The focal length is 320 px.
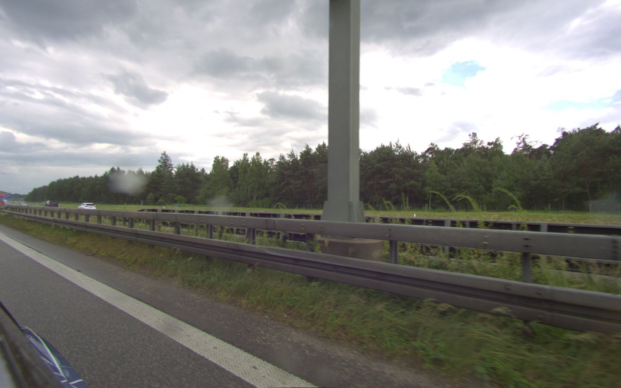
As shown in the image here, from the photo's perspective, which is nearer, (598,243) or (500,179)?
(598,243)

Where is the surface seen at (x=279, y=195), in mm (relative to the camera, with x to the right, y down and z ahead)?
(-5844, 574, 71421)

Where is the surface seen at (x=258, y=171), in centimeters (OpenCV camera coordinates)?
(-1137, -495, 7811)

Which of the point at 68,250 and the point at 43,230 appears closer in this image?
the point at 68,250

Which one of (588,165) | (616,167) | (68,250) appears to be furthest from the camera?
(588,165)

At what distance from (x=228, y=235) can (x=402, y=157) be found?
46274 millimetres

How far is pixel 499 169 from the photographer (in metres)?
51.1

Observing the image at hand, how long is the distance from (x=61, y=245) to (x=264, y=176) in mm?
69621

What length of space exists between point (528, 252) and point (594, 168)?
46245mm

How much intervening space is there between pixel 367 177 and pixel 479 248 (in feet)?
169

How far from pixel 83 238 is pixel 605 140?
4892cm

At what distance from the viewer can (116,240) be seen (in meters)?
9.55

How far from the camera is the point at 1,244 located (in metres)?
11.0

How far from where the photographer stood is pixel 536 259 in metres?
3.36

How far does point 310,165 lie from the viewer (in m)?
65.3

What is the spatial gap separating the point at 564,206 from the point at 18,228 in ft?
171

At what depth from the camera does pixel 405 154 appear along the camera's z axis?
53.4m

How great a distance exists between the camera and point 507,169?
4986 cm

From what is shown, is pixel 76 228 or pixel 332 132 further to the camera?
pixel 76 228

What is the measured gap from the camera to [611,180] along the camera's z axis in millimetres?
38839

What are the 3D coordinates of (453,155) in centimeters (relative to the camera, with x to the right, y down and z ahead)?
(2758, -681, 6027)

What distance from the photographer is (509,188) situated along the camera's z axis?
16.6 feet

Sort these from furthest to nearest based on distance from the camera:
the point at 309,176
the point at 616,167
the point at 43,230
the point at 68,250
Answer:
1. the point at 309,176
2. the point at 616,167
3. the point at 43,230
4. the point at 68,250
